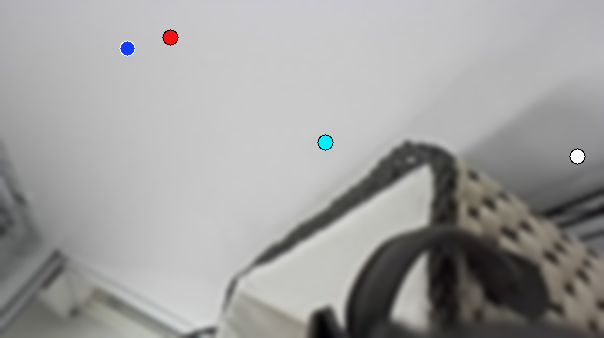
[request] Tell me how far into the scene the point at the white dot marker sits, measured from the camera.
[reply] about 25.8 cm
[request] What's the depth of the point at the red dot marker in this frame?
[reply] about 33.6 cm
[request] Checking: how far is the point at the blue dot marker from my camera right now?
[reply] about 37.4 cm
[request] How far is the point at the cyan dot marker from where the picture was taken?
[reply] about 34.7 cm
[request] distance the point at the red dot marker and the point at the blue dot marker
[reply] about 7.6 cm
